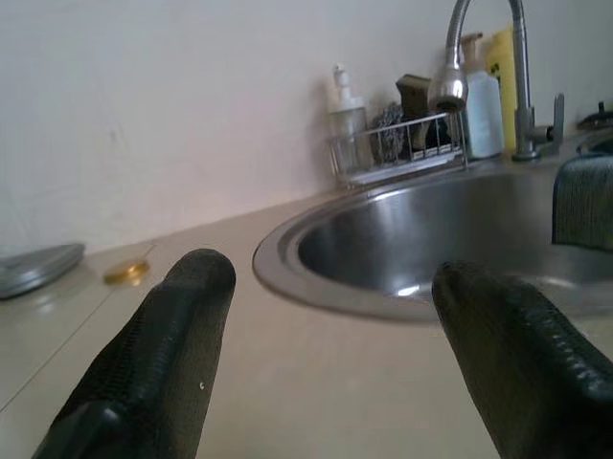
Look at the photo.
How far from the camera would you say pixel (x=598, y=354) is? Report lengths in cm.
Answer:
6.0 cm
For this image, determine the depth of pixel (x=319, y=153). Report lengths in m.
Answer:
0.644 m
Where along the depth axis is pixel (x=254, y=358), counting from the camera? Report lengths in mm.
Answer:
224 mm
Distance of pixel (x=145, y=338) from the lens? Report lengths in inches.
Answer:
2.5 in
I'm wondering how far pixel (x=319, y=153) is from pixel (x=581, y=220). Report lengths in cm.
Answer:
37.8 cm
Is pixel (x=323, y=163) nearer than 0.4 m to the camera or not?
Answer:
No
